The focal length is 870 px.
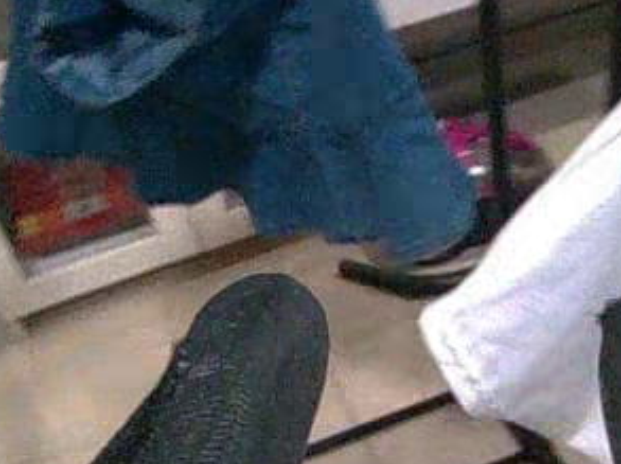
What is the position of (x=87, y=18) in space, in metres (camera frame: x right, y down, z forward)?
(-0.188, -0.182, 0.754)

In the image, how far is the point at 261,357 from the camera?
0.251 ft

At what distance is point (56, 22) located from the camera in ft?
2.339

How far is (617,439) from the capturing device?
0.294ft

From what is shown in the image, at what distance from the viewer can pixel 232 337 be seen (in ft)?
0.259

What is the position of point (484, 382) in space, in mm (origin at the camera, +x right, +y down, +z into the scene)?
(82, 71, 394)

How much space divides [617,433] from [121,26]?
0.763 m

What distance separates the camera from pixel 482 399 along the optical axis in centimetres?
39.7

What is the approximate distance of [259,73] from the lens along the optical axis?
74.9 centimetres

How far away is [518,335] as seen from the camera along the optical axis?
15.09 inches

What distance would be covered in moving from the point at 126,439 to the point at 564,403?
1.178 feet

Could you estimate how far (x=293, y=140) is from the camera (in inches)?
30.56

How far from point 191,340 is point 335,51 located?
0.633 m

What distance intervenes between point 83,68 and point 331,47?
0.673 feet

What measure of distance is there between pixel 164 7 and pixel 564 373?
0.528 metres

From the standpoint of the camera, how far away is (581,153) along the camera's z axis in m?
0.366

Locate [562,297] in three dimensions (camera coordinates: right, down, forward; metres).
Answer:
(0.113, 0.029, 0.373)
